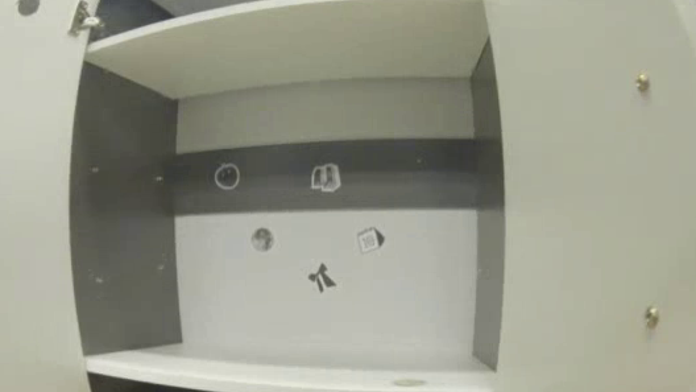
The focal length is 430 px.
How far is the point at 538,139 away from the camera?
265 millimetres

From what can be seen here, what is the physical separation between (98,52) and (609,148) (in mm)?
540

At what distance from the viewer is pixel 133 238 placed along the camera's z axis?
1.859 ft

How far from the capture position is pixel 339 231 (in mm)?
653

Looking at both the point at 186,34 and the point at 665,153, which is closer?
the point at 665,153

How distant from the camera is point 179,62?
536 mm

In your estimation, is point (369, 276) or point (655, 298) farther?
point (369, 276)

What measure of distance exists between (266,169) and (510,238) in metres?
0.45

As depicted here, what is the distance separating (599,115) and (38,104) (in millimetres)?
509

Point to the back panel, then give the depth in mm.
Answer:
(331, 244), 654 mm

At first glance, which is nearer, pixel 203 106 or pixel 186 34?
pixel 186 34

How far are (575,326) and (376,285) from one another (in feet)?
1.52

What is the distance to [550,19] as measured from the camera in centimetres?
21.2

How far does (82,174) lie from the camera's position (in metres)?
0.46

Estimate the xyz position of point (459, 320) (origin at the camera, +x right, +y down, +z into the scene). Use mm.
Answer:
(174, 211, 608)

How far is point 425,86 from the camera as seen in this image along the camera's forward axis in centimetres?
63.6

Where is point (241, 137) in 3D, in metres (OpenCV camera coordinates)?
(-0.174, -0.115, 0.689)

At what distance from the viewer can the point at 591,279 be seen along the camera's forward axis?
6.97 inches
